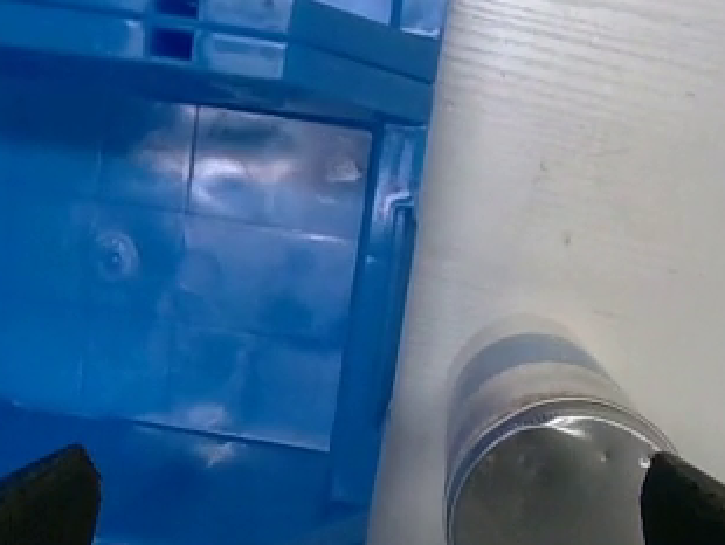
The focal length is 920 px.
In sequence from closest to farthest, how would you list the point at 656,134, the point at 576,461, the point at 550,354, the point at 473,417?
the point at 576,461
the point at 473,417
the point at 550,354
the point at 656,134

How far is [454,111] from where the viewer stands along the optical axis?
0.344 meters

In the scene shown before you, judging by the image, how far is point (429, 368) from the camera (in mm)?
353

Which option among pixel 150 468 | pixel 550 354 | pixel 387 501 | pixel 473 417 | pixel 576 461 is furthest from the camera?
pixel 387 501

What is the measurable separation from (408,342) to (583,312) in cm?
6.8

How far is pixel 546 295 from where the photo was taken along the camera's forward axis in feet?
1.134

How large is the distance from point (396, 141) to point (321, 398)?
113 mm

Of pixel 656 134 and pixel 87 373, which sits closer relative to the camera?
pixel 656 134

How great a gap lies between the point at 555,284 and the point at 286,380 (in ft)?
0.359

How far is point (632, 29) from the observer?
1.100 ft

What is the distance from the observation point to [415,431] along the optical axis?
356mm

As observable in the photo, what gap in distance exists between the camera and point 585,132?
1.116 feet

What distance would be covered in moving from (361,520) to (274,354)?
0.267ft

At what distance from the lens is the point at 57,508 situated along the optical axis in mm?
132

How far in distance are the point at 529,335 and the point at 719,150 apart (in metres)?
0.097

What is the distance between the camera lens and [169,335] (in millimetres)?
359

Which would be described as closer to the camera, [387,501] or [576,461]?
[576,461]

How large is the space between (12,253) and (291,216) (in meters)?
0.110

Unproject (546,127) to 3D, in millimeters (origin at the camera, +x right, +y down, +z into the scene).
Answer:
(68, -53, 341)

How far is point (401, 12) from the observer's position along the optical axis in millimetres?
290

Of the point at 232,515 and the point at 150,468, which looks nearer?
the point at 232,515

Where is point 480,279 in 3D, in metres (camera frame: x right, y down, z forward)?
(0.045, 0.003, 0.348)

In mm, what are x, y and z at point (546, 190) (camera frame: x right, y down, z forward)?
(68, -30, 343)
